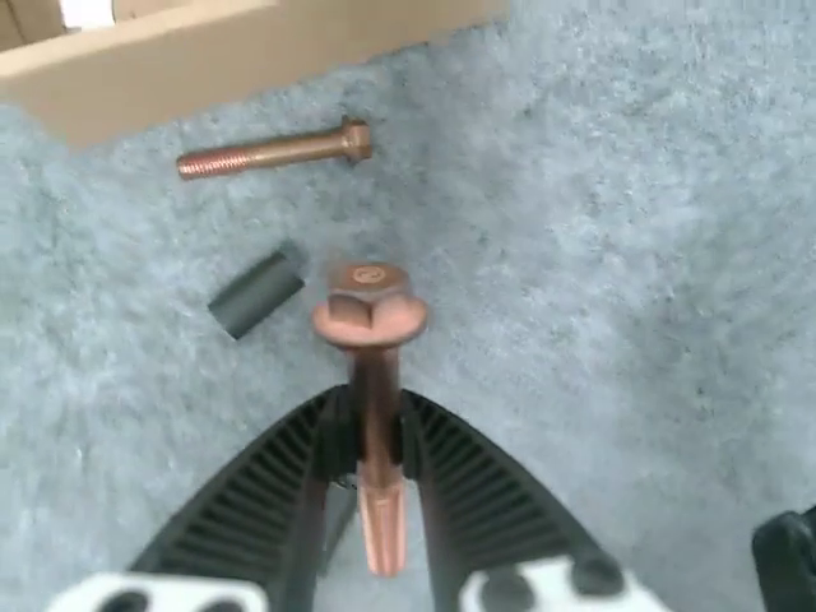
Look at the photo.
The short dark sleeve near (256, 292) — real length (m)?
0.035m.
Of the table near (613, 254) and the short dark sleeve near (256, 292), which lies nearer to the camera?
The short dark sleeve.
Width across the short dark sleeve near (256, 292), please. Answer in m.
0.018m.
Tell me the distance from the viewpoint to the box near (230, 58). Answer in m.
0.190m.
